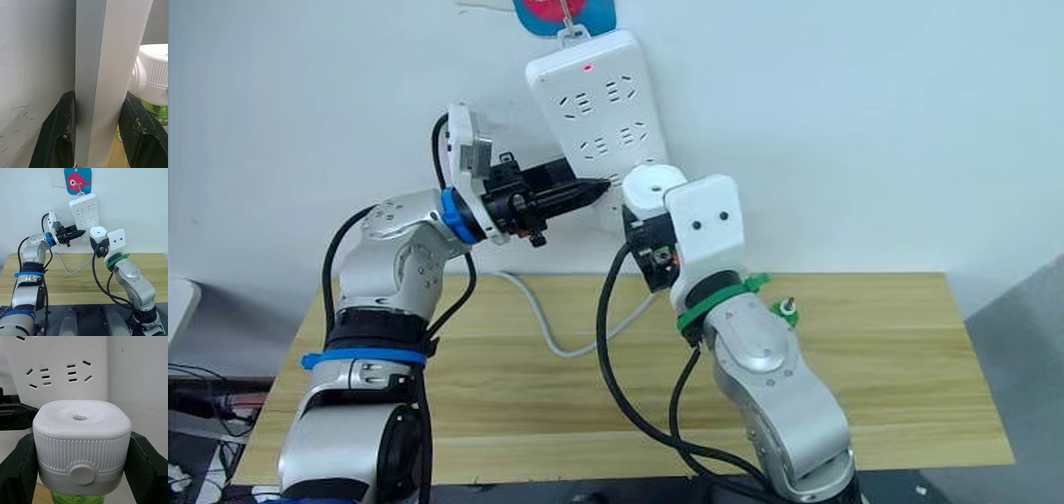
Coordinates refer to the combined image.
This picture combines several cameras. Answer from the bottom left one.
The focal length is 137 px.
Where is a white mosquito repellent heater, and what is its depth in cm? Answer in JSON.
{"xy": [81, 437], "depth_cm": 6.4}
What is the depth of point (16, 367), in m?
0.115
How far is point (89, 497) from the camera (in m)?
0.087
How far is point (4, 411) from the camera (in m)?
0.131
